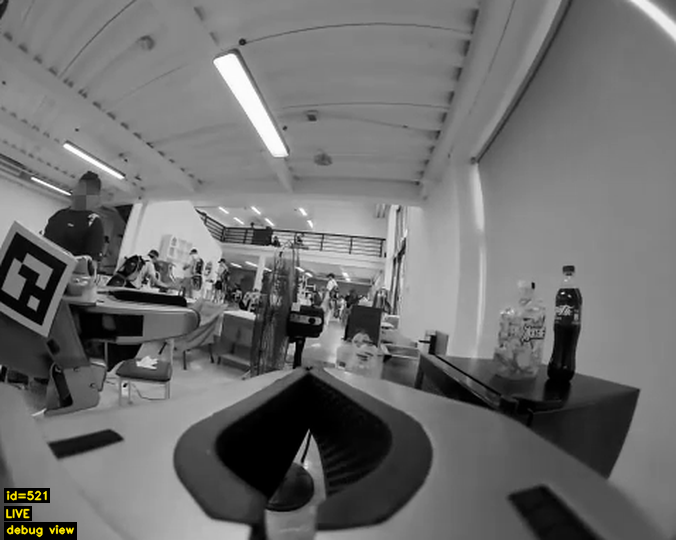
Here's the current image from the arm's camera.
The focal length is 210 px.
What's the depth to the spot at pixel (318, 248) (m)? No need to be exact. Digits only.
5.0
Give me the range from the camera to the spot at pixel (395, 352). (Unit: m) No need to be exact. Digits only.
1.8
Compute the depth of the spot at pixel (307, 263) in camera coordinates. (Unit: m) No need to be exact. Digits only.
5.0
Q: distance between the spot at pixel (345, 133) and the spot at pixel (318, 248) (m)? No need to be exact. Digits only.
3.1
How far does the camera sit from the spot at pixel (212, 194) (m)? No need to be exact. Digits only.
3.2
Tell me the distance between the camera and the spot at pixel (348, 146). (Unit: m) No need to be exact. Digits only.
2.3
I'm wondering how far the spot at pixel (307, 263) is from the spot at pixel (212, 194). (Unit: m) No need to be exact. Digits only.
2.6
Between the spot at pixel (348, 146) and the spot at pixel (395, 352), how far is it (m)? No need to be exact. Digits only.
2.3
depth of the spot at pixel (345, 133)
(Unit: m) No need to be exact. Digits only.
2.1
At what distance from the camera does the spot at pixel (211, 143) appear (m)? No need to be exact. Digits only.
2.3
